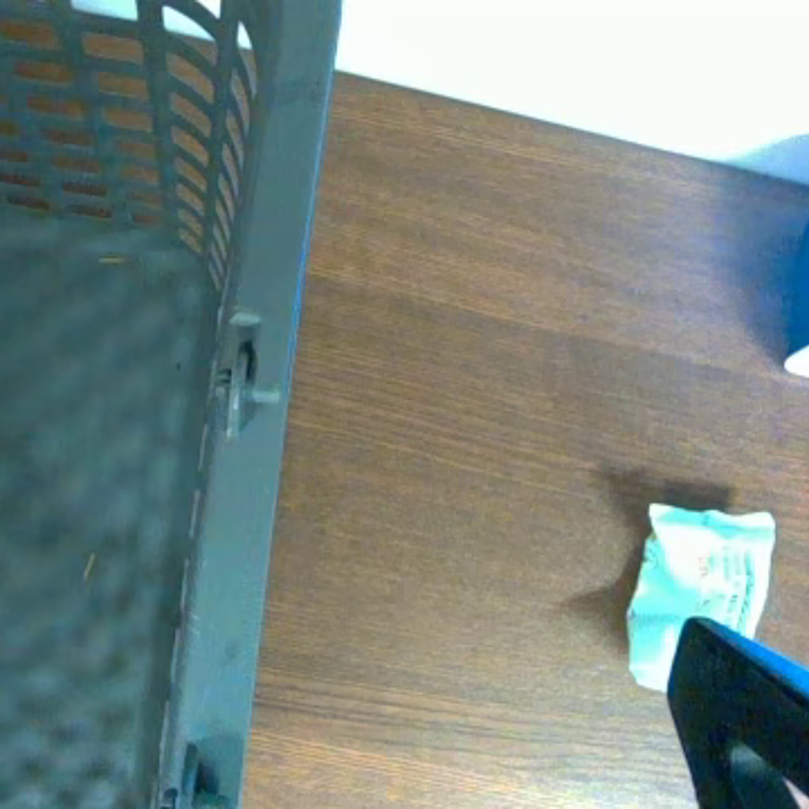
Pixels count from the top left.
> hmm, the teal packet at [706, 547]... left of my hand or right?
Right.
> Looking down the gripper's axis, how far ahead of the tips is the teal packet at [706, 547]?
286 mm.
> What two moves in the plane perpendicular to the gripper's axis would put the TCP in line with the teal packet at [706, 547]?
235 mm to the right, 197 mm down.
